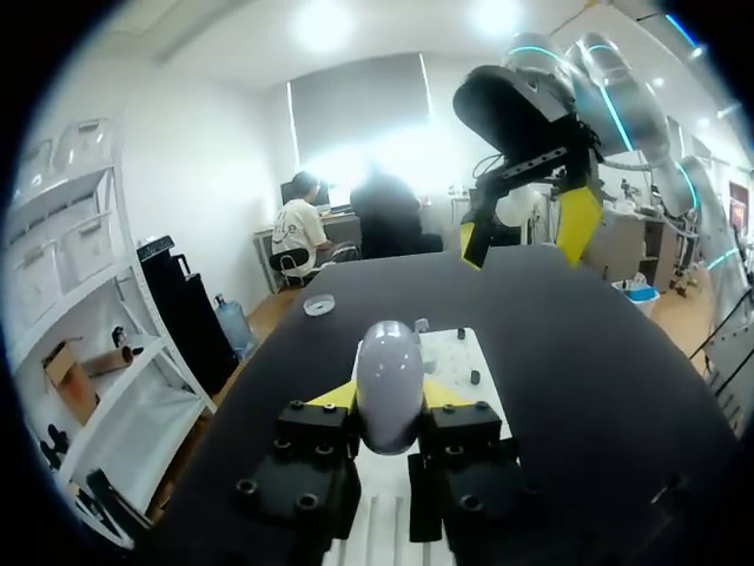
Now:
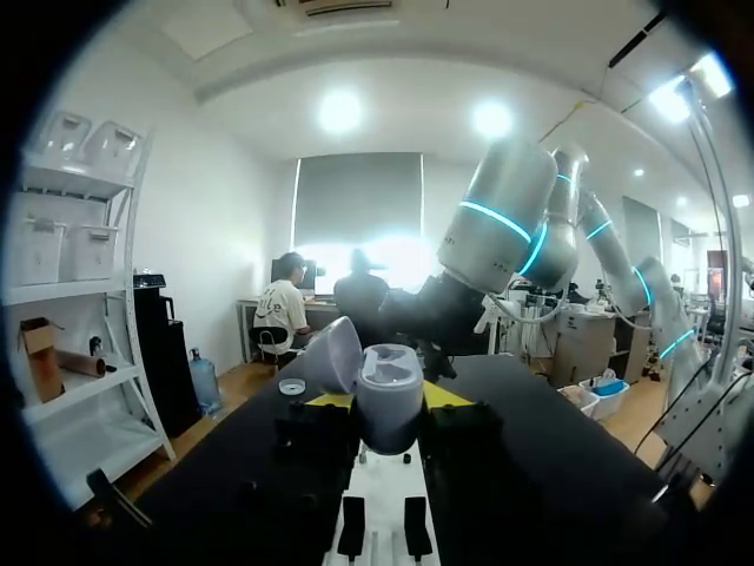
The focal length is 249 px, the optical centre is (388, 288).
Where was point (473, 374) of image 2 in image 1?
[520, 266]
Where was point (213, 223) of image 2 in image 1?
[211, 167]
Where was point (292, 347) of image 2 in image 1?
[316, 265]
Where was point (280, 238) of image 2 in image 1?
[285, 161]
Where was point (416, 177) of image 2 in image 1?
[418, 77]
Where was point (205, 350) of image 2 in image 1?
[229, 293]
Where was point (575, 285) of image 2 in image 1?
[601, 182]
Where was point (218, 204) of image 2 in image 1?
[211, 148]
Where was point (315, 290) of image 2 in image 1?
[330, 204]
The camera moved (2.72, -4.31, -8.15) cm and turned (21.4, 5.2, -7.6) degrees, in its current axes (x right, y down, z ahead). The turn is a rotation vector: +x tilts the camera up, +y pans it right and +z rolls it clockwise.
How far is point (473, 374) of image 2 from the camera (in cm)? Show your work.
In image 1: (520, 266)
Lens distortion: too large to triangulate
Estimated depth: about 59.2 cm
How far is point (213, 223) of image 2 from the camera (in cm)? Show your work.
In image 1: (211, 167)
Lens distortion: too large to triangulate
Estimated depth: about 183.2 cm
